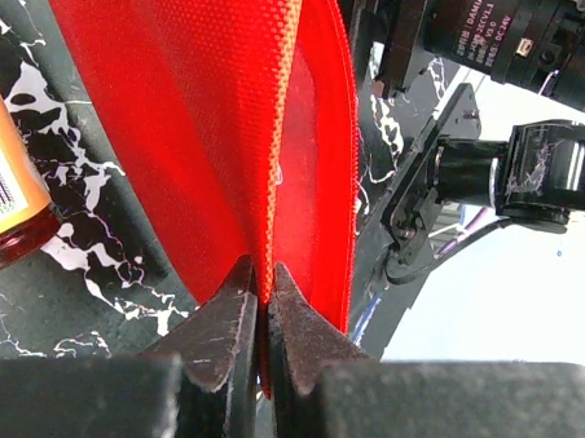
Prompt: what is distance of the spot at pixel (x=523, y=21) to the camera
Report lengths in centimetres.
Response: 19.8 centimetres

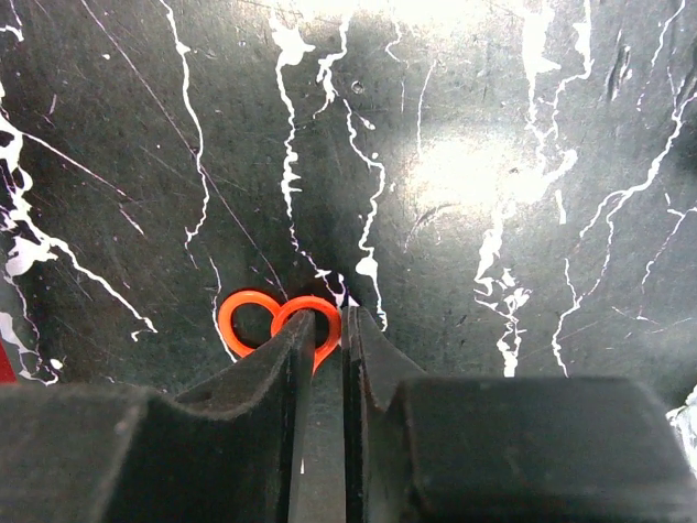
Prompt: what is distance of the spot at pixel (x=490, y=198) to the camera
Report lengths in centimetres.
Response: 13.3 centimetres

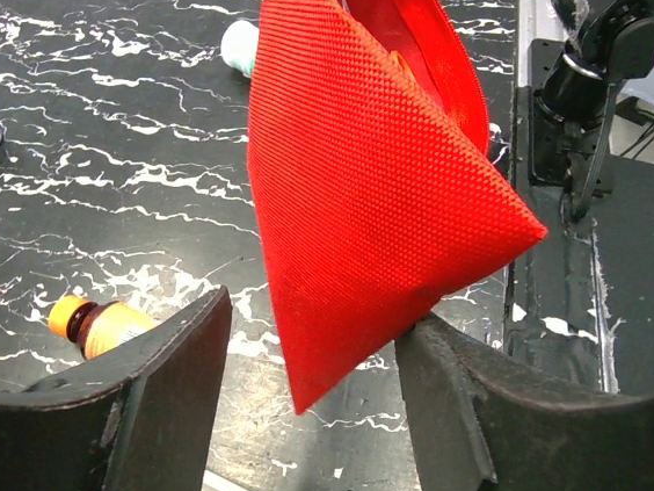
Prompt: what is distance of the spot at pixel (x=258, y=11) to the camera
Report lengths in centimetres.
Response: 52.3 centimetres

